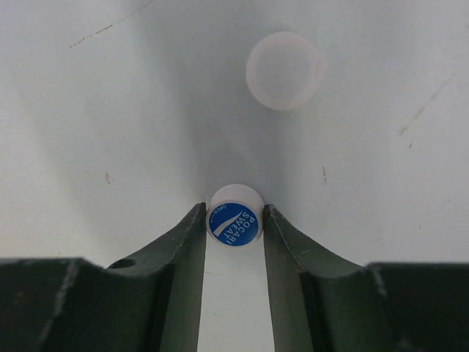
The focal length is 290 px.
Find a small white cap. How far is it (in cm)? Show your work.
Pixel: (283, 69)
Endpoints: (266, 106), (301, 36)
Size in pixels = sqrt((301 - 266)^2 + (106 - 36)^2) = 78 px
Physical size: about 3.3 cm
Distance from the camera = focal length * physical size / size in pixels = 290 * 3.3 / 78 = 12.3 cm
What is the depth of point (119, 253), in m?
0.176
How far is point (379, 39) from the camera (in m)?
0.117
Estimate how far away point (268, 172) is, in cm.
14.3
